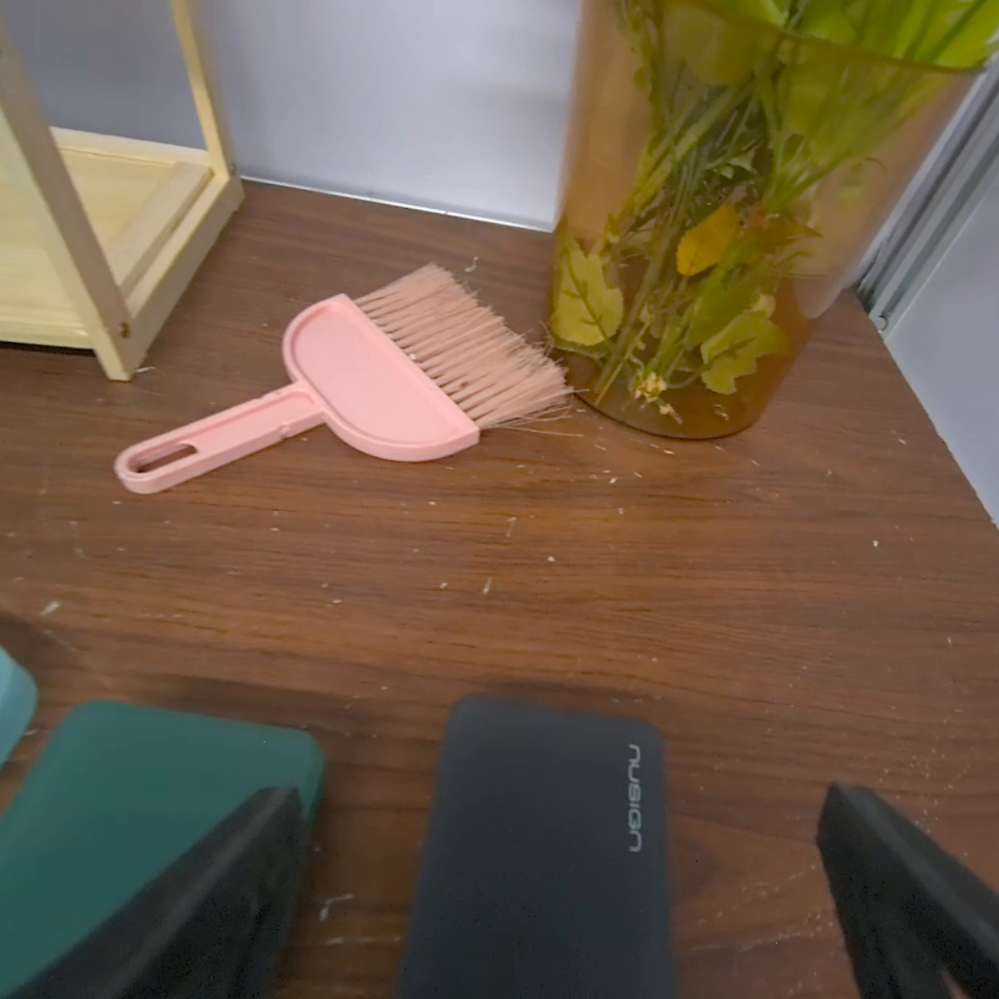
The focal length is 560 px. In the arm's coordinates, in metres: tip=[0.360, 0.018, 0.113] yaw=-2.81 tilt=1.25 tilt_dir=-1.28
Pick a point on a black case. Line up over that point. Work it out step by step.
Black case: at (544, 848)
Going straight down, the gripper lands at: (501, 916)
Gap right in the image ≈ 0.012 m
Gap up in the image ≈ 0.015 m
Image right, in the arm's axes = (cos(yaw), sin(yaw)) = (cos(-2.81), sin(-2.81)) = (-0.946, -0.326)
Image up, in the arm's axes = (-sin(yaw), cos(yaw)) = (0.326, -0.946)
Move = gap right · image right + gap up · image up = 0.012 · (-0.946, -0.326) + 0.015 · (0.326, -0.946) = (-0.006, -0.018) m
Target = tip + move = (0.360, 0.018) + (-0.006, -0.018) = (0.354, 0.000) m
Length of the move = √((-0.006)² + (-0.018)²) = 0.019 m
Lined up already (within 0.02 m)? 0.019 < 0.02, so yes
